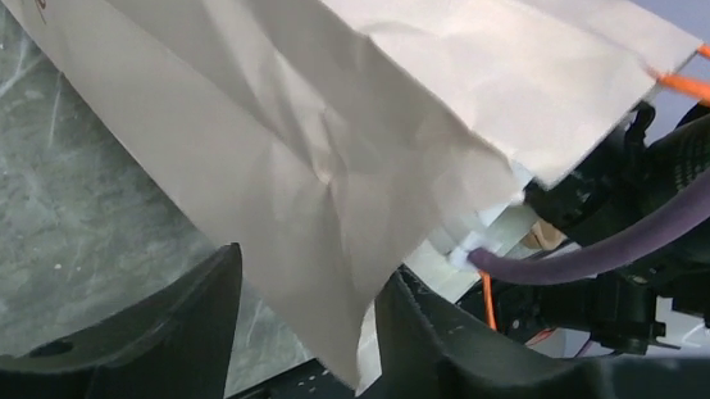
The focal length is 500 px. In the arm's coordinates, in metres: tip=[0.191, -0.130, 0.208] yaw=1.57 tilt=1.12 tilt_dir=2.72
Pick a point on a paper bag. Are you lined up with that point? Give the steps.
Paper bag: pixel (341, 69)
Where the gripper would land if lowered straight down: (105, 245)
Error right in the picture ≈ -0.011 m (as if seen from straight overhead; perspective puts the point's pixel right of the landing spot)
Error up in the picture ≈ 0.048 m
Picture right, in the arm's axes = (cos(yaw), sin(yaw)) = (cos(1.57), sin(1.57)) = (0.001, 1.000)
Picture up, in the arm's axes = (-sin(yaw), cos(yaw)) = (-1.000, 0.001)
Move = error right · picture right + error up · picture up = -0.011 · (0.001, 1.000) + 0.048 · (-1.000, 0.001) = (-0.048, -0.011) m
Target = tip + move = (0.191, -0.130) + (-0.048, -0.011) = (0.143, -0.141) m
Length of the move = √((-0.048)² + (-0.011)²) = 0.049 m
Lined up (within 0.02 m)? 0.049 ≥ 0.02, so no
